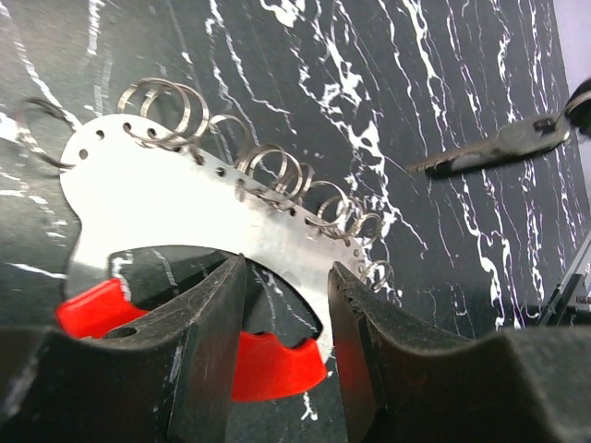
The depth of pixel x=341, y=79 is 20 centimeters.
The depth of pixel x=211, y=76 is 15 centimeters.
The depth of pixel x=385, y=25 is 23 centimeters.
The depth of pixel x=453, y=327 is 26 centimeters.
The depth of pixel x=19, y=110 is 11 centimeters.
